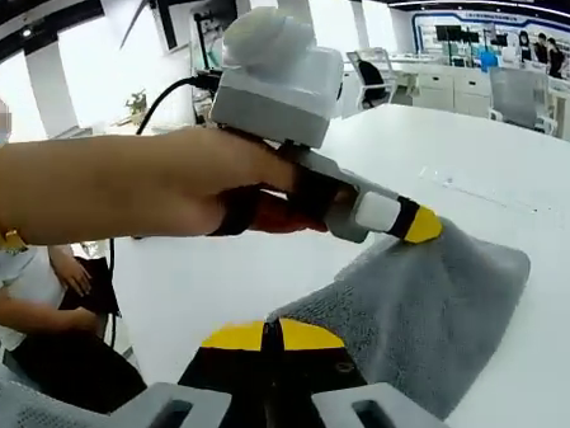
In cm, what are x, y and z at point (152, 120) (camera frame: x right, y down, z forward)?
(-47.8, -34.2, 84.9)

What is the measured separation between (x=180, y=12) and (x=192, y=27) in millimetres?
3053

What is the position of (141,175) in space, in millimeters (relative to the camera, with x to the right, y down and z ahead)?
(-69, -18, 115)

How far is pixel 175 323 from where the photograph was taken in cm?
30.6

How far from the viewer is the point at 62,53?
264.8 centimetres

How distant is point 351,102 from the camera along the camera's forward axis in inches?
132.00

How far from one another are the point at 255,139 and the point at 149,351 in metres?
0.289

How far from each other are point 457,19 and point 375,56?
4.616 meters

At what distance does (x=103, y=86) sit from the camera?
329.1 centimetres

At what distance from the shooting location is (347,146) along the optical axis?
0.713 meters

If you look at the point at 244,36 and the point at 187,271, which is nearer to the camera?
the point at 244,36

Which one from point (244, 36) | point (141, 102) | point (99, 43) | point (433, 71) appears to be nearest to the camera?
point (244, 36)

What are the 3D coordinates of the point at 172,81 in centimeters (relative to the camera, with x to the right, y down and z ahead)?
(-33.8, -40.1, 69.1)

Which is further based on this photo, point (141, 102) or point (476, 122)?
point (141, 102)

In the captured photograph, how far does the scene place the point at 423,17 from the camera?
4.889 meters

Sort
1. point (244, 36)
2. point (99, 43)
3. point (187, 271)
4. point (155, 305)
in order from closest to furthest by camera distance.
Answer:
point (244, 36)
point (155, 305)
point (187, 271)
point (99, 43)

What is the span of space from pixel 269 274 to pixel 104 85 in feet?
15.354

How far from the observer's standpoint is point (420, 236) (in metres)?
0.168

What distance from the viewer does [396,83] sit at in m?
2.735

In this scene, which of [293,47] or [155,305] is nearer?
[293,47]

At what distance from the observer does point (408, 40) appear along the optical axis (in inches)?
218.72

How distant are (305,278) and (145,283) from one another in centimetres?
25.0

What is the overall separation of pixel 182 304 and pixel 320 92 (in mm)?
321
